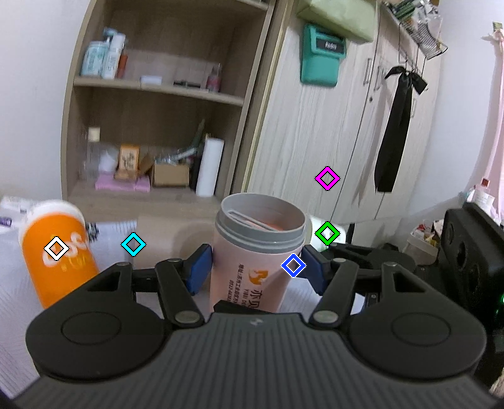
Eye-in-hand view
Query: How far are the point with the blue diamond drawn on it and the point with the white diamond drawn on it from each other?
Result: Close to 18.7 centimeters.
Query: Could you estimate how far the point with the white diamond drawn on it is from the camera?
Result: The depth is 13.8 centimeters.
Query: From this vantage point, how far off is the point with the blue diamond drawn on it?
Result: The point with the blue diamond drawn on it sits about 13.4 centimeters away.
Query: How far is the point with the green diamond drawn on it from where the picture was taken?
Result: Close to 36.2 centimeters.
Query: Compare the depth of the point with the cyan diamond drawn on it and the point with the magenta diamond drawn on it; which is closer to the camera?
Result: The point with the cyan diamond drawn on it, it seems.
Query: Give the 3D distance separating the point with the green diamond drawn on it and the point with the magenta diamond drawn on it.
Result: They're about 43.0 centimeters apart.
